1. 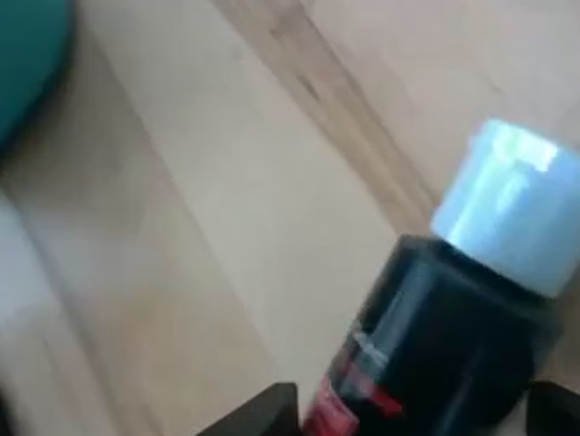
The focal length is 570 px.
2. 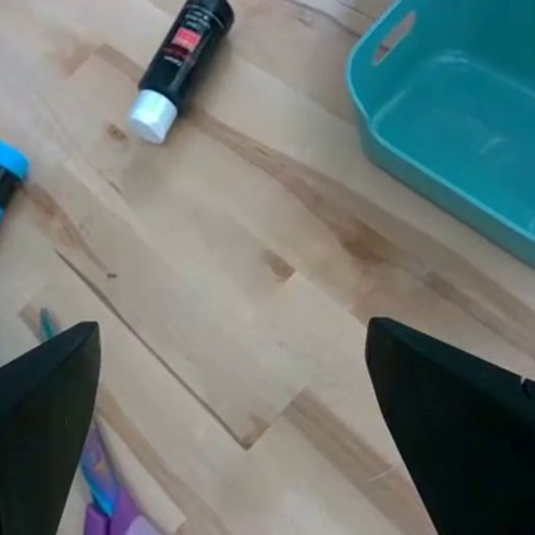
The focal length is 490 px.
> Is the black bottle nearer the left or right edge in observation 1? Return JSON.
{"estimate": "right"}
